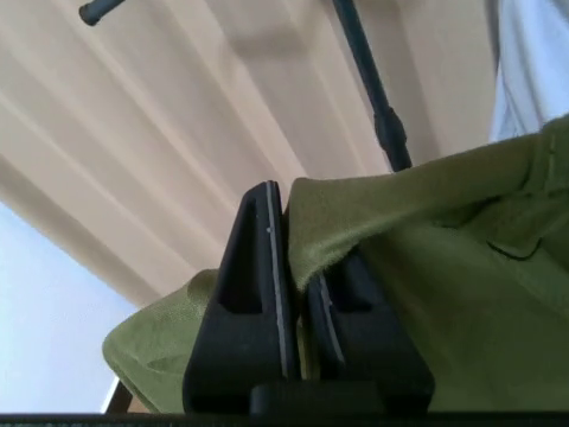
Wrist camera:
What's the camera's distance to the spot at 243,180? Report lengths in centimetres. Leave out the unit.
102.1
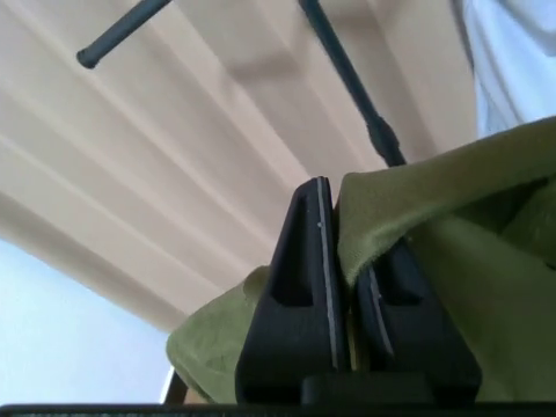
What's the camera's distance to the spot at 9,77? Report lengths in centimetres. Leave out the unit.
88.8
